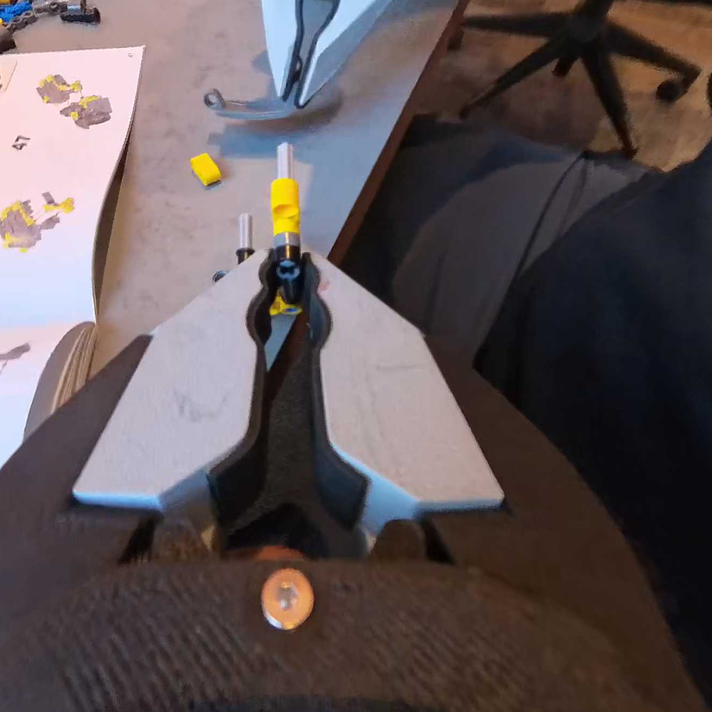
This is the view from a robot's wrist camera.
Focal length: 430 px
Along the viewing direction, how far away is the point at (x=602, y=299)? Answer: 18.3 centimeters
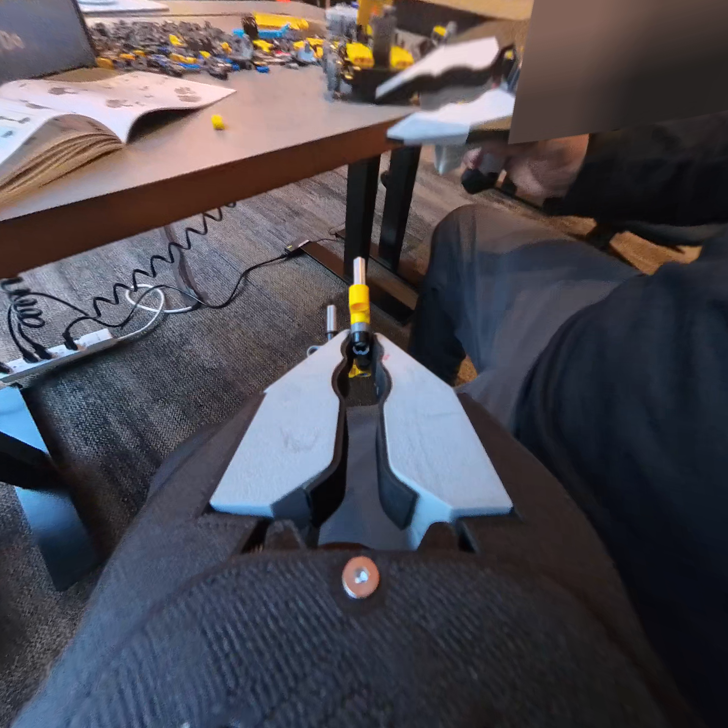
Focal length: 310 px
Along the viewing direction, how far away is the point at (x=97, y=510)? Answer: 68.1 centimeters
